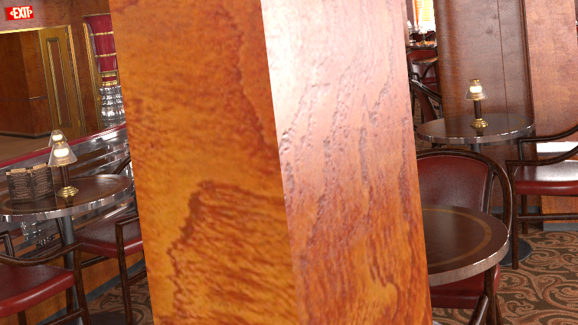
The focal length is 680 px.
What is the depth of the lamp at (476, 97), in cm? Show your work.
Edges: (476, 78), (476, 128)
Real size ≈ 27.2 cm
Apparent size = 128 - 78 = 50 px
Depth = focal length · real size / apparent size = 680 · 27.2 / 50 = 369.9 cm
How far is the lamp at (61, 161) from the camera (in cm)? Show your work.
Edges: (61, 140), (65, 197)
Real size ≈ 27.0 cm
Apparent size = √((65 - 61)² + (197 - 140)²) = 57 px
Depth = focal length · real size / apparent size = 680 · 27.0 / 57 = 322.1 cm
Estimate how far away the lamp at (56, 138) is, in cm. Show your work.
Edges: (60, 129), (52, 154)
Real size ≈ 17.9 cm
Apparent size = √((60 - 52)² + (154 - 129)²) = 26 px
Depth = focal length · real size / apparent size = 680 · 17.9 / 26 = 468.2 cm
